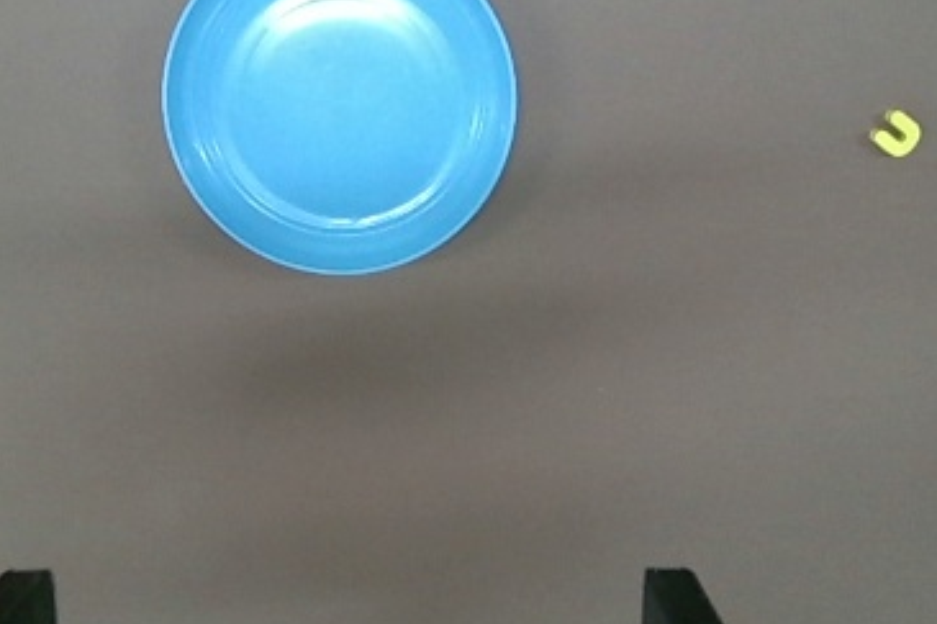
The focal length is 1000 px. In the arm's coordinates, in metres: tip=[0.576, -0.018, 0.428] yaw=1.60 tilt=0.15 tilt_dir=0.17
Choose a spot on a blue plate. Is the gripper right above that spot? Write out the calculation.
Blue plate: at (337, 75)
Spot straight below the gripper: (382, 146)
Error right in the picture ≈ -0.025 m
Error up in the picture ≈ 0.041 m
Picture right, in the arm's axes = (cos(yaw), sin(yaw)) = (cos(1.60), sin(1.60)) = (-0.029, 1.000)
Picture up, in the arm's axes = (-sin(yaw), cos(yaw)) = (-1.000, -0.029)
Move = error right × picture right + error up × picture up = -0.025 × (-0.029, 1.000) + 0.041 × (-1.000, -0.029) = (-0.040, -0.026) m
New position = tip + move = (0.576, -0.018) + (-0.040, -0.026) = (0.536, -0.044) m
Length of the move = √((-0.040)² + (-0.026)²) = 0.048 m
Lined up (within 0.02 m)? 0.048 ≥ 0.02, so no
